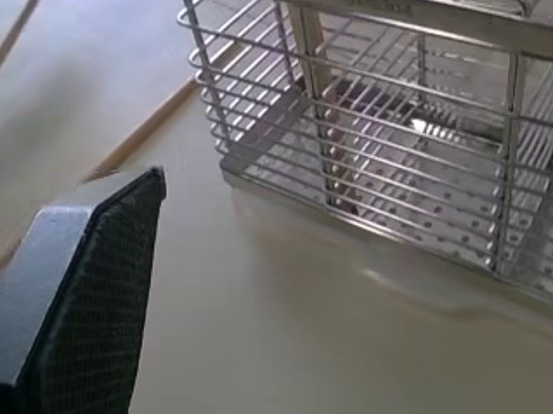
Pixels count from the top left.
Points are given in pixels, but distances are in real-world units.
Going straight from the point at <19, 404> to the point at <274, 250> covers 10 in.
Measured from the camera, the closer of the point at <19, 404> and the point at <252, 101> is the point at <19, 404>.
The camera is separated from the point at <89, 155> by 15 in.
